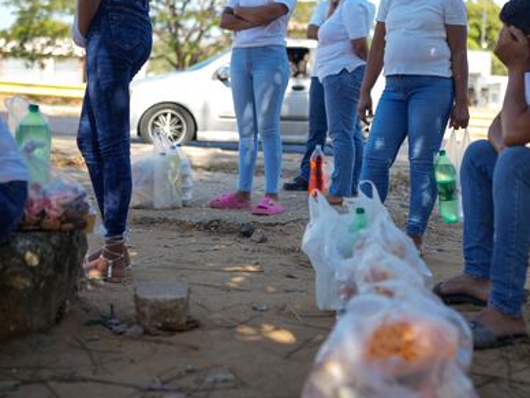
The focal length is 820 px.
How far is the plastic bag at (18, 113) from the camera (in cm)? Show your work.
Edge pixels: (26, 100), (10, 132)
Actual size ≈ 18.1 cm
Size in pixels = sqrt((26 - 10)^2 + (132 - 100)^2) = 36 px
Distance = focal length * actual size / size in pixels = 820 * 18.1 / 36 = 412.3 cm
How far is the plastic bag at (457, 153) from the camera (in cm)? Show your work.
Edge pixels: (469, 130), (455, 169)
Actual size ≈ 33.7 cm
Size in pixels = sqrt((469 - 455)^2 + (169 - 130)^2) = 41 px
Distance = focal length * actual size / size in pixels = 820 * 33.7 / 41 = 674.0 cm
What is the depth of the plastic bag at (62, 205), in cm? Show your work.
Edge pixels: (23, 216), (95, 215)
Actual size ≈ 26.7 cm
Size in pixels = sqrt((95 - 23)^2 + (216 - 215)^2) = 72 px
Distance = focal length * actual size / size in pixels = 820 * 26.7 / 72 = 304.1 cm
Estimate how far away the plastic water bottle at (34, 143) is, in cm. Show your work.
Edge pixels: (33, 103), (33, 182)
Actual size ≈ 39.1 cm
Size in pixels = 182 - 103 = 79 px
Distance = focal length * actual size / size in pixels = 820 * 39.1 / 79 = 405.8 cm
